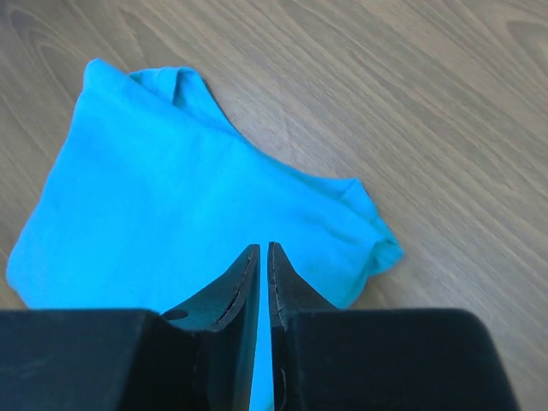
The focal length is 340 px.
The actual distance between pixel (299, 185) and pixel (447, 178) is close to 9 cm.
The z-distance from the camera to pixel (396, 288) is 22 cm.
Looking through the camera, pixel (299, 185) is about 22 cm away.
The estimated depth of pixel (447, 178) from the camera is 21 cm.
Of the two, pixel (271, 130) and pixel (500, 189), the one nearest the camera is pixel (500, 189).
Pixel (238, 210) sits 23 cm from the camera.
